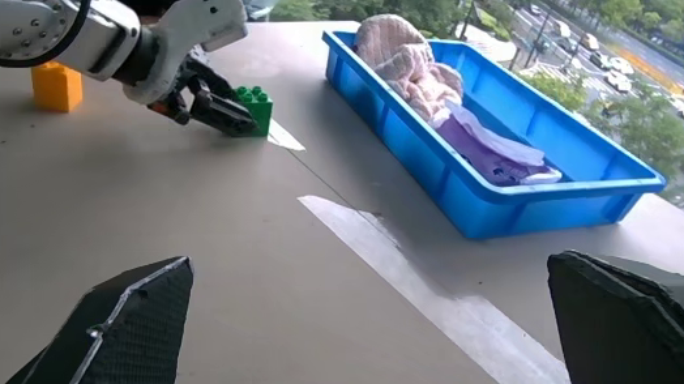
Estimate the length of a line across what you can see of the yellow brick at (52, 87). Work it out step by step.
Actual size ≈ 4.1 cm
Edges: (33, 87), (82, 87)
Apparent size = 82 - 33 = 49 px
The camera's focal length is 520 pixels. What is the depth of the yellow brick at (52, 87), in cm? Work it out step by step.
Distance from the camera = focal length × actual size / apparent size = 520 × 4.1 / 49 = 43.5 cm
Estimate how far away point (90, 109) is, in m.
0.464
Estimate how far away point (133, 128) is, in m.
0.454
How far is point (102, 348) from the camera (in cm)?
6.6
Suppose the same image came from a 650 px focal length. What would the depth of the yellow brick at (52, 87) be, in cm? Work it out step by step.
Distance from the camera = focal length × actual size / apparent size = 650 × 4.1 / 49 = 54.4 cm
